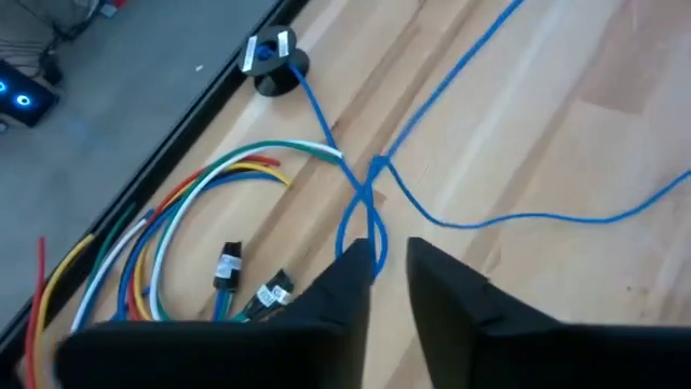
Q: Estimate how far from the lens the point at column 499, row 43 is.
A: 31.5 cm
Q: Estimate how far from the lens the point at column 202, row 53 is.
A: 186.8 cm
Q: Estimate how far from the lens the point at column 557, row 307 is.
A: 22.0 cm
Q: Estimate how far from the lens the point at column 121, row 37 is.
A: 219.8 cm
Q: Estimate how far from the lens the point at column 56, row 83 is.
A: 217.5 cm
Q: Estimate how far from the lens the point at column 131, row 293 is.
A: 31.3 cm
